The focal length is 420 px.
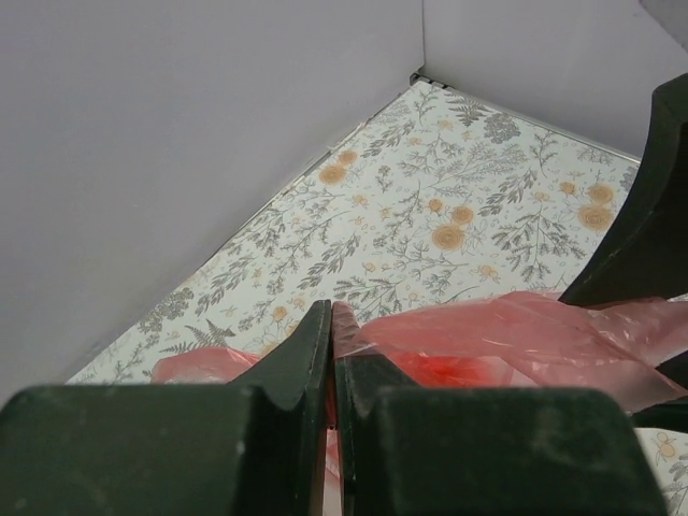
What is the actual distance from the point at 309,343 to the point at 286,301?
0.431 metres

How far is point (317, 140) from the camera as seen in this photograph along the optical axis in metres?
0.657

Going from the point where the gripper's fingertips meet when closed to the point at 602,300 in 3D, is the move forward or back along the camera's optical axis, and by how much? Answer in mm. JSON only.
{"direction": "forward", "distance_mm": 38}

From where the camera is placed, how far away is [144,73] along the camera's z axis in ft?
1.375

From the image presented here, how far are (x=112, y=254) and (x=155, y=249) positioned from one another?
5.4cm

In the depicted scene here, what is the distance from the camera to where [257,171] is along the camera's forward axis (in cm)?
59.8

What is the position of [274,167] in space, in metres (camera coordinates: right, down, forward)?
(-0.089, -0.139, 0.620)

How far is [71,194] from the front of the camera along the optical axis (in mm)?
426

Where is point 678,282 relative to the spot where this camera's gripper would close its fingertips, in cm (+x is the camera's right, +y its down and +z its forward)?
(14.6, -0.9, 2.6)

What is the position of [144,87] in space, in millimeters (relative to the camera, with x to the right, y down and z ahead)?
(-195, -178, 426)

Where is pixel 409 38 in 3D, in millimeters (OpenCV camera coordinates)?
(121, -370, 692)

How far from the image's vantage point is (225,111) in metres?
0.511

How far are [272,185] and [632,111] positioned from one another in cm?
50.4

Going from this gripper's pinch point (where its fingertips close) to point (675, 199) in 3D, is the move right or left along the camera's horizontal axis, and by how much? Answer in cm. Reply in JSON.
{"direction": "right", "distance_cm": 11.7}

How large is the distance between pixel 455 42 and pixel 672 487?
64.2cm

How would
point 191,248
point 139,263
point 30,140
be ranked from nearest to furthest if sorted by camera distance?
point 30,140
point 139,263
point 191,248

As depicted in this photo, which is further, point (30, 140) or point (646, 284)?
point (30, 140)

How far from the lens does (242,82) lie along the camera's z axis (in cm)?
50.8

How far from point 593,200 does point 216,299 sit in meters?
0.501

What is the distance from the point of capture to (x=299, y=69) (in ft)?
1.842

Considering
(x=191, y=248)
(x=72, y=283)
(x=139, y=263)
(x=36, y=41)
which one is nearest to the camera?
(x=36, y=41)

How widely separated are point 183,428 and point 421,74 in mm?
823

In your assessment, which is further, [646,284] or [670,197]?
[646,284]

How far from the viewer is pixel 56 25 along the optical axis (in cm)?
34.9

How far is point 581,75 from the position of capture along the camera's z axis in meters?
0.571

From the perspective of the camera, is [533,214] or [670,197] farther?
[533,214]

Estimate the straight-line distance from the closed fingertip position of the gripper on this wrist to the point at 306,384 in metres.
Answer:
0.072
